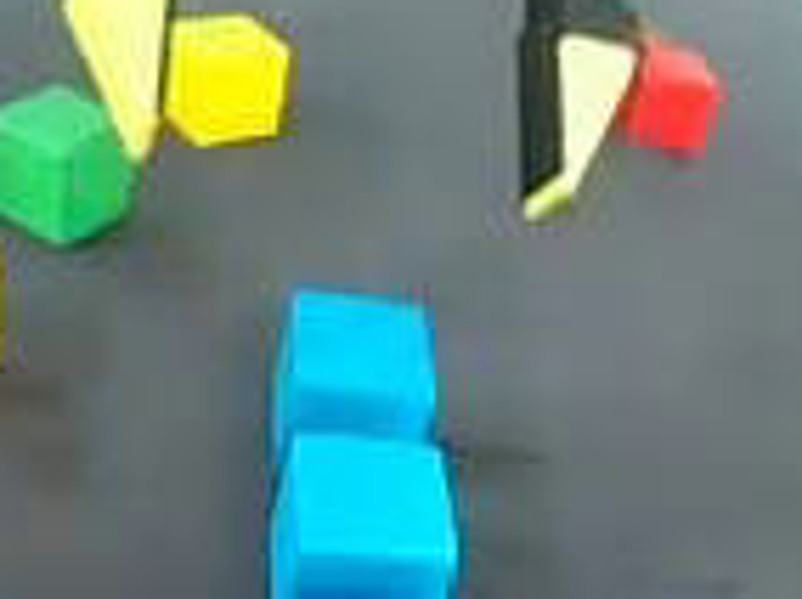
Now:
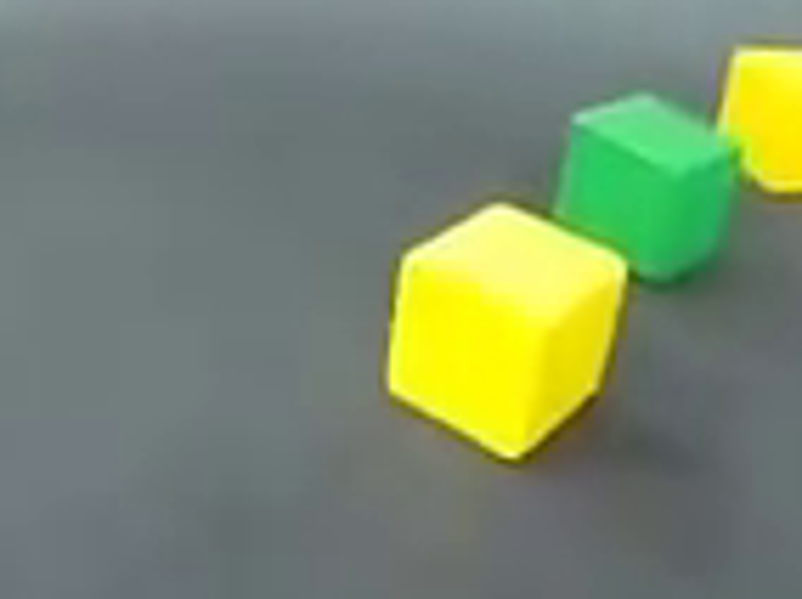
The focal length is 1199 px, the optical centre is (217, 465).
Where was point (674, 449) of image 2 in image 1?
[51, 390]
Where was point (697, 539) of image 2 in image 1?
[55, 464]
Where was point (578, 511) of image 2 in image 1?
out of view
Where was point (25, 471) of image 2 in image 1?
out of view
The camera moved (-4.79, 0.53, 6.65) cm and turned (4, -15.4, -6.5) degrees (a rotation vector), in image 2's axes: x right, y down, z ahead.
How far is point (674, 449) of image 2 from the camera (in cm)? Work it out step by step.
Same point in image 1: (51, 390)
Lens distortion: too large to triangulate
Depth by eye ≈ 21.1 cm
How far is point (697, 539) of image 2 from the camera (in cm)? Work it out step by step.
Same point in image 1: (55, 464)
Lens distortion: too large to triangulate
Depth by eye ≈ 19.2 cm
